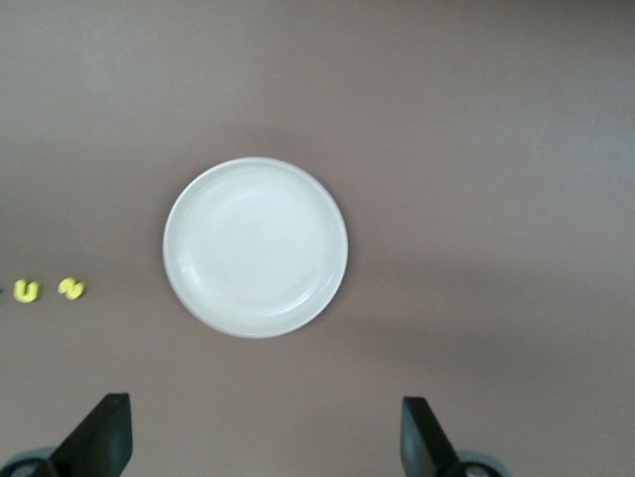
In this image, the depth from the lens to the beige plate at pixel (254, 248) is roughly 52 centimetres.
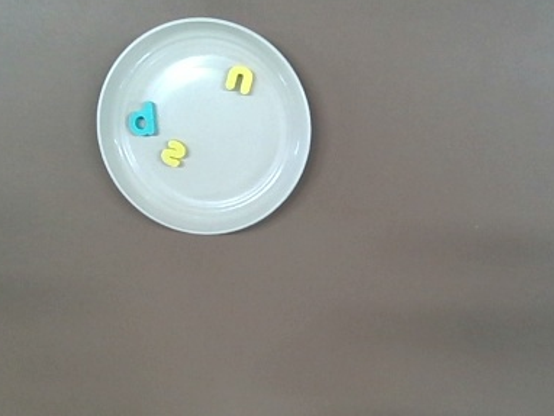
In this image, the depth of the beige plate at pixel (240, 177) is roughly 56 centimetres.
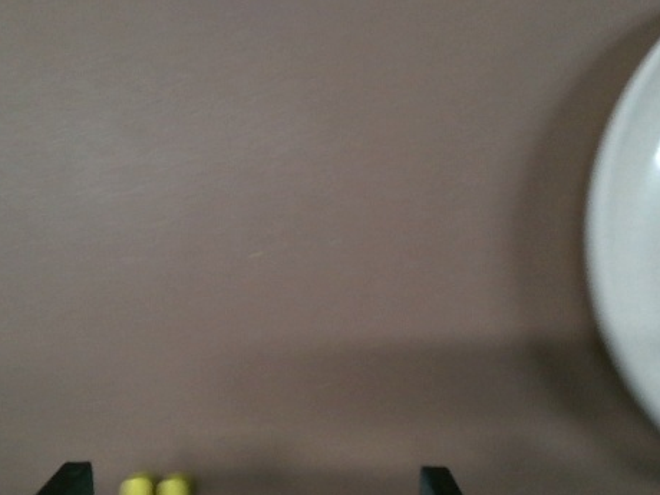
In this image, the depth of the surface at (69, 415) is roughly 21 centimetres.
